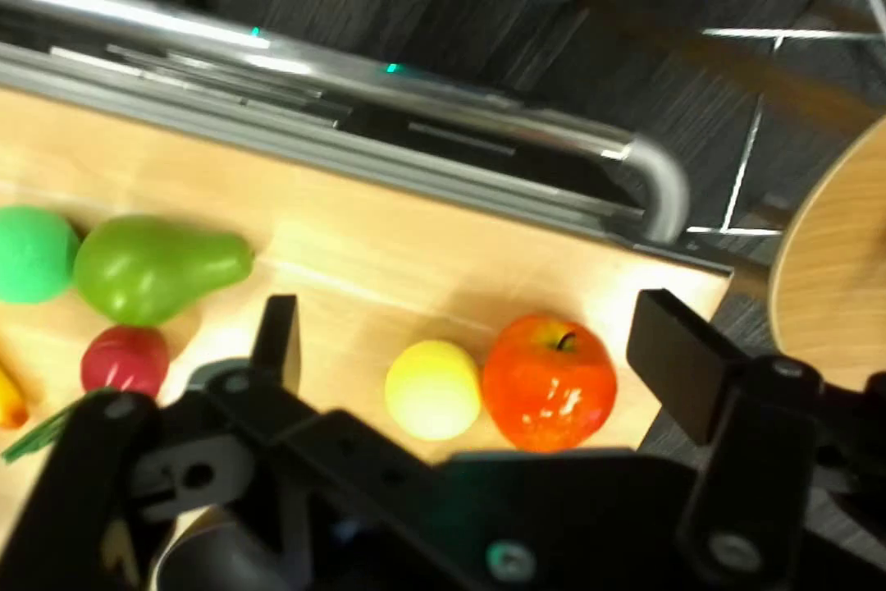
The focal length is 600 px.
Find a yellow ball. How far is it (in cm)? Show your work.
Position in the image: (433, 389)
Edge pixels: (427, 339), (435, 441)
Span in the image = sqrt((435 - 427)**2 + (441 - 339)**2) = 102 px
Real span ~ 6.3 cm
Depth = focal length * real span / span in the image = 600 * 6.3 / 102 = 37.1 cm
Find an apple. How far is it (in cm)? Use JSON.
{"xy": [549, 386], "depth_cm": 30.9}
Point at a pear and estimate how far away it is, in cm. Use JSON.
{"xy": [146, 269], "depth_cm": 31.6}
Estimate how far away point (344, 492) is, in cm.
8.0
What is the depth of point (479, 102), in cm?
33.5
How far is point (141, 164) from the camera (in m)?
0.365
